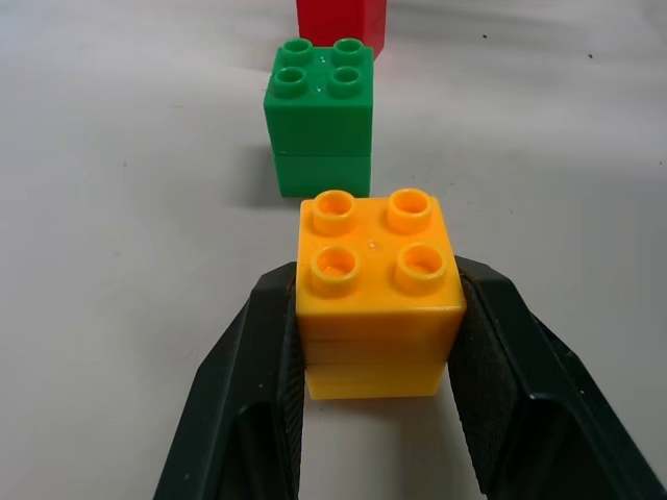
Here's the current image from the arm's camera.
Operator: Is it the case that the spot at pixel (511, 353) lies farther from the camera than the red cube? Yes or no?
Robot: no
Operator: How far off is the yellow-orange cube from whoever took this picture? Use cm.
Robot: 7.6
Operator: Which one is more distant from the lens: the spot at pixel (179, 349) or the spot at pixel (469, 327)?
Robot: spot at pixel (179, 349)
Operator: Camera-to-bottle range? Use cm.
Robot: bottle not visible
